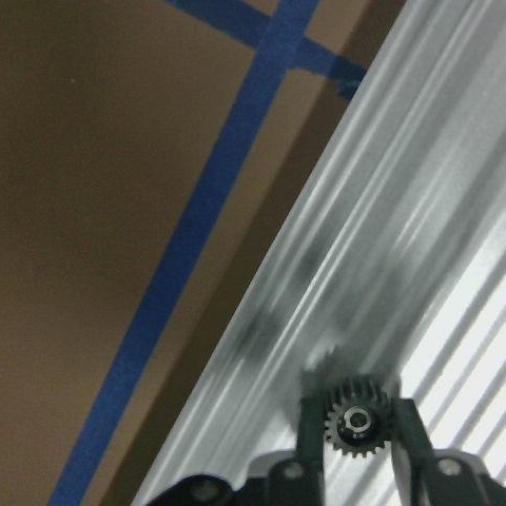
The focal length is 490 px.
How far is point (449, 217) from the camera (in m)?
0.15
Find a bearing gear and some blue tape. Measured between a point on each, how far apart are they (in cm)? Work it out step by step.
Bearing gear: pixel (358, 408), depth ≈ 14.8 cm
Blue tape: pixel (279, 42), depth ≈ 13.9 cm
Offset across the image ≈ 10.9 cm
Depth offset = 14.8 - 13.9 = 0.9 cm
Total distance = √(offset across the image² + depth offset²) = √(10.9² + 0.9²) = 10.9 cm
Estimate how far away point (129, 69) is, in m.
0.14
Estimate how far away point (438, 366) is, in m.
0.16
